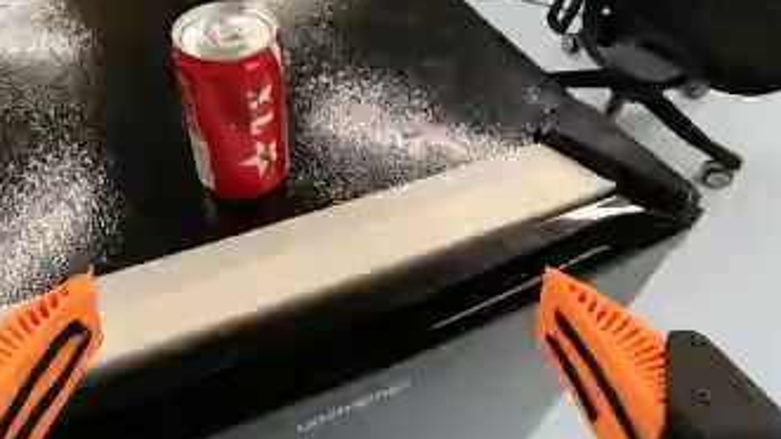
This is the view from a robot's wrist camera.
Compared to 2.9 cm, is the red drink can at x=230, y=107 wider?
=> Yes.
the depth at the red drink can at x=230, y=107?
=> Approx. 29.1 cm.
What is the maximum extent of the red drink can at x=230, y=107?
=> Approx. 11.3 cm.
